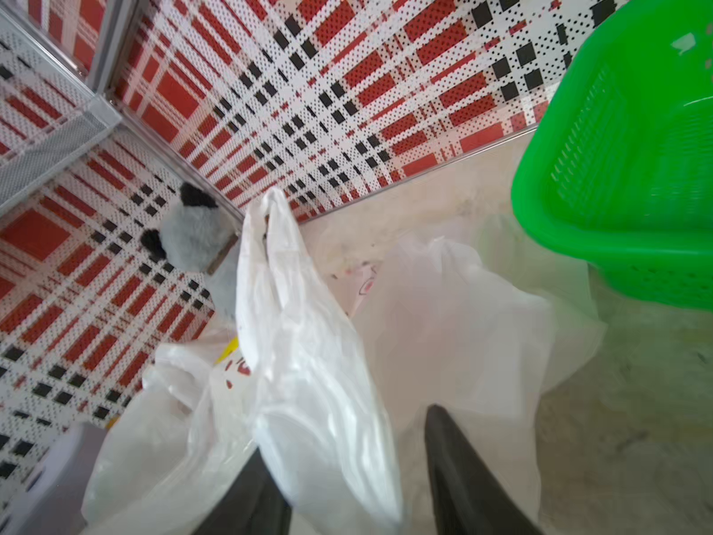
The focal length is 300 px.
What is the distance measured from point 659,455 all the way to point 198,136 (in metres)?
0.824

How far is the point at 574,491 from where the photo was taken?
0.572 ft

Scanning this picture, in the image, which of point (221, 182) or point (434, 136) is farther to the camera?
point (221, 182)

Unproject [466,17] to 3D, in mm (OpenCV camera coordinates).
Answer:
(139, -294, 373)

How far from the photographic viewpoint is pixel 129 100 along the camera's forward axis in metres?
0.660

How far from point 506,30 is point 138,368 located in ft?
2.820

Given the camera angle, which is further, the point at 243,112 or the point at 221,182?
the point at 221,182

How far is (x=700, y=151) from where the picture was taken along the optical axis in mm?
241

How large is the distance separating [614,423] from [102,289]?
81.5 centimetres

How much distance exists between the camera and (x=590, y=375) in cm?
20.1

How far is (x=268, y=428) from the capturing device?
0.071 m

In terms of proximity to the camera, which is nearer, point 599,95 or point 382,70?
point 599,95

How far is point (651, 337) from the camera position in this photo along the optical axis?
192mm

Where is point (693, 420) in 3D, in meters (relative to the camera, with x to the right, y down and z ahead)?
(0.182, 0.077, 0.161)

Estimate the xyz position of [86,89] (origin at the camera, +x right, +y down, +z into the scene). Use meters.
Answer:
(-0.560, -0.344, 0.617)

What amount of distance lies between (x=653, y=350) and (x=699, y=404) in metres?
0.033

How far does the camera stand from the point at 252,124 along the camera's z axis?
1.980ft

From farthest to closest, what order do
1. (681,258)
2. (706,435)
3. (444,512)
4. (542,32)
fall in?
(542,32) → (706,435) → (681,258) → (444,512)

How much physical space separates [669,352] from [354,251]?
0.381 metres

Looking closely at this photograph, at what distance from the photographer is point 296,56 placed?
18.60 inches

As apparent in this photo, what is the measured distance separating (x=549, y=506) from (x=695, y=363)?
115mm

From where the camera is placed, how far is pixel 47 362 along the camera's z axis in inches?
21.75

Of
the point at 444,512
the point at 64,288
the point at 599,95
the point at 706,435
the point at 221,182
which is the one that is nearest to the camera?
the point at 444,512
